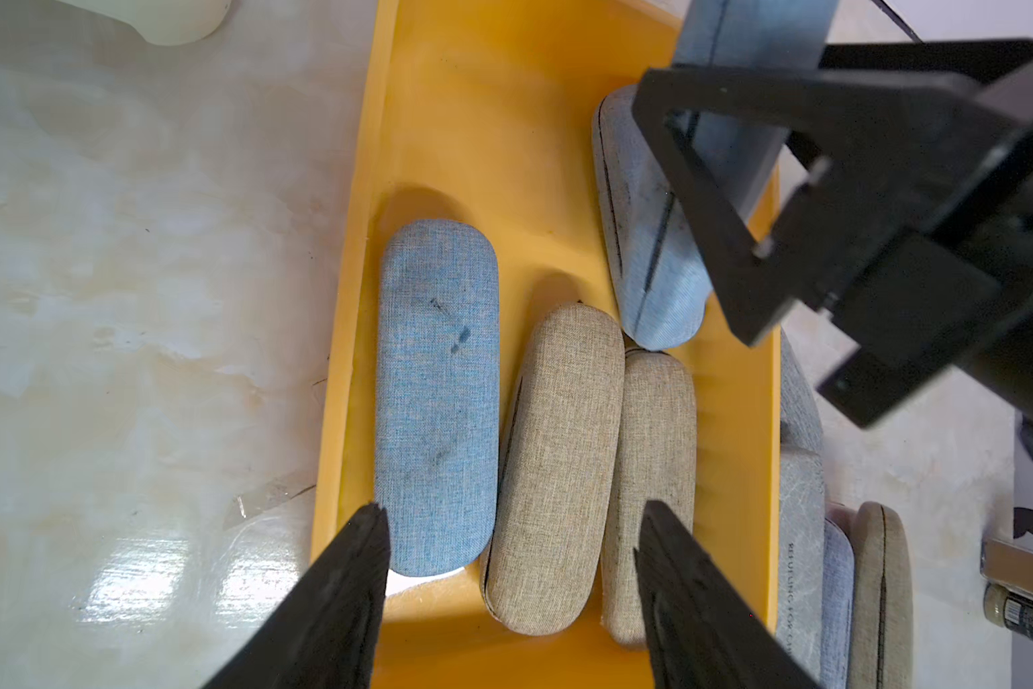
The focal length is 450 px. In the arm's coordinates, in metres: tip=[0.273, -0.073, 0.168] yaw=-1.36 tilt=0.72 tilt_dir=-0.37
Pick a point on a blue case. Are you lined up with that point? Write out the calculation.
Blue case: pixel (435, 394)
Going straight down, the gripper lands at: (389, 431)
Offset right in the image ≈ 0.021 m
Offset up in the image ≈ 0.015 m
Image right, in the arm's axes = (cos(yaw), sin(yaw)) = (cos(-1.36), sin(-1.36)) = (0.209, -0.978)
Image up, in the arm's axes = (-sin(yaw), cos(yaw)) = (0.978, 0.209)
Move = offset right × image right + offset up × image up = 0.021 × (0.209, -0.978) + 0.015 × (0.978, 0.209) = (0.019, -0.017) m
New position = tip + move = (0.273, -0.073) + (0.019, -0.017) = (0.292, -0.090) m
Length of the move = √(0.019² + (-0.017)²) = 0.025 m
Lined up (within 0.02 m)? 0.025 ≥ 0.02, so no
